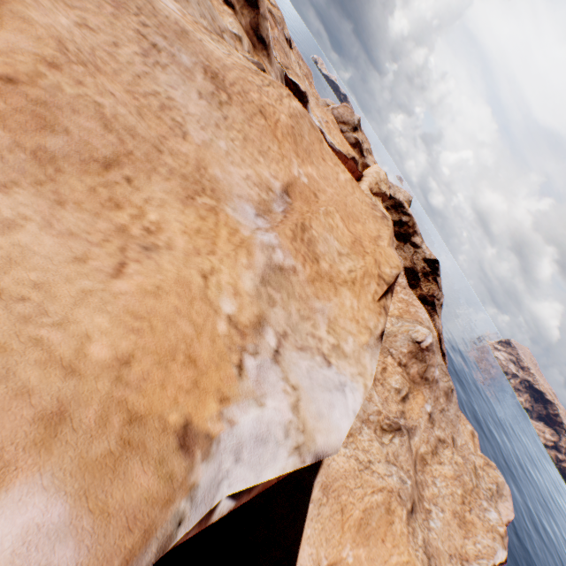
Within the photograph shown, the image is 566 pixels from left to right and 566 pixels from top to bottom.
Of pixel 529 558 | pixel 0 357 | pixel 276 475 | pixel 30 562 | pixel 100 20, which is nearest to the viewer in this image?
pixel 30 562

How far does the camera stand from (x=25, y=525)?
55.3 inches

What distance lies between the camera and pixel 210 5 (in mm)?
10320

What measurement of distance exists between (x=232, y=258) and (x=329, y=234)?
3369mm

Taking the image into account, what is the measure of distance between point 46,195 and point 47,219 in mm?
438

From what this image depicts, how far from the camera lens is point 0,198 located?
2.51 m

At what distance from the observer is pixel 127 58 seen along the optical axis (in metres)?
4.95

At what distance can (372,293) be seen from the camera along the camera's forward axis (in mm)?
7324

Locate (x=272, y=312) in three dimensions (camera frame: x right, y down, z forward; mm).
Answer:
(-172, 501, 4789)

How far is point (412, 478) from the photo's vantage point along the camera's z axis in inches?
635

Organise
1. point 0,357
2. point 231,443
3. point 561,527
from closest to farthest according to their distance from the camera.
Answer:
point 0,357, point 231,443, point 561,527

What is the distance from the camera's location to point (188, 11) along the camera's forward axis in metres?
8.65

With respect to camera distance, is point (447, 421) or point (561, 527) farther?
point (561, 527)

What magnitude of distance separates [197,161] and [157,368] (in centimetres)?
398

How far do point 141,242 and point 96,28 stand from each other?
4.18 metres

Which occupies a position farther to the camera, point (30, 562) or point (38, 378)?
point (38, 378)

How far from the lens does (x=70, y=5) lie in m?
4.49

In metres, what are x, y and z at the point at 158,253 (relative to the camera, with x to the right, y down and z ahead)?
(-1.54, -0.37, 3.50)

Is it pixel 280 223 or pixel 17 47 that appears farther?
pixel 280 223

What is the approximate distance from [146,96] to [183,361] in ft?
15.5

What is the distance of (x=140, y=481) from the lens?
6.54 ft

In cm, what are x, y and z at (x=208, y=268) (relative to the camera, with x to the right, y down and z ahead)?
(-106, -21, 402)

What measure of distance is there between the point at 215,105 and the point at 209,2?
25.4 ft
